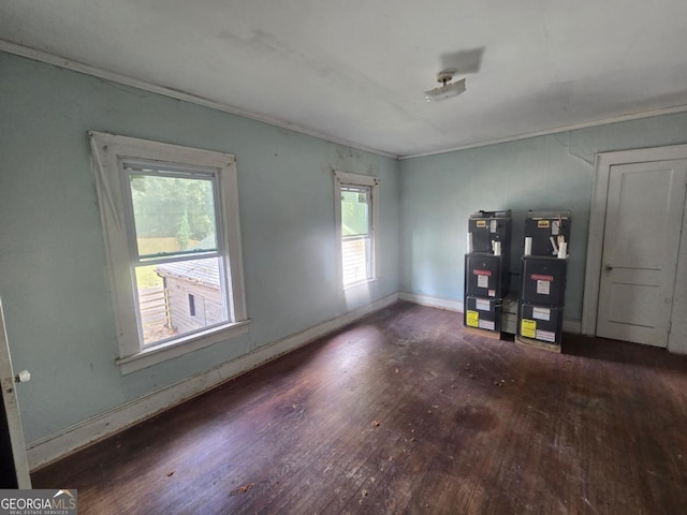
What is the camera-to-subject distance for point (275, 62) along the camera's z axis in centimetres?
184

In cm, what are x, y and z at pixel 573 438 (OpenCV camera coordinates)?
(154, 121, 190)

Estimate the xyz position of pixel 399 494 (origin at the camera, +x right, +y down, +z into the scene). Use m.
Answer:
(0.31, 1.29, 1.55)

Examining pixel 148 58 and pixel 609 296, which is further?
pixel 609 296

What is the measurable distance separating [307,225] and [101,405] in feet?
7.66

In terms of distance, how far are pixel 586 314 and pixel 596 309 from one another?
0.11m

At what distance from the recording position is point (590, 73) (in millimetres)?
2080

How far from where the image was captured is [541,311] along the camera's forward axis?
311 centimetres

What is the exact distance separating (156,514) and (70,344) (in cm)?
118

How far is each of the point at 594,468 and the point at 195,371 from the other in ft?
9.46

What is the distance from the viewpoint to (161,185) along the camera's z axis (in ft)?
7.34

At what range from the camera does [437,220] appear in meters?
4.55

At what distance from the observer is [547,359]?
293 cm

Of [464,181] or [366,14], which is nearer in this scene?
[366,14]

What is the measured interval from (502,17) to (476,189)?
9.49 feet

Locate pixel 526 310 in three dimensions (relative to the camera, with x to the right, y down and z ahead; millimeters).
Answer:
(2055, 597, 3197)

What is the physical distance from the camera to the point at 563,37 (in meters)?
1.63

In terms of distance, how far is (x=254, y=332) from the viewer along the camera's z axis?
2.90m

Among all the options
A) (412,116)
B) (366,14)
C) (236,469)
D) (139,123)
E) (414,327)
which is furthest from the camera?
(414,327)

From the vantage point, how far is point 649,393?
7.72 feet

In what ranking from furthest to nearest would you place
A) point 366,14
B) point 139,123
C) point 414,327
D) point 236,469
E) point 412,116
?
1. point 414,327
2. point 412,116
3. point 139,123
4. point 236,469
5. point 366,14

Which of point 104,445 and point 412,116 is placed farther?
point 412,116

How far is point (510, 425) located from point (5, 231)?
343cm
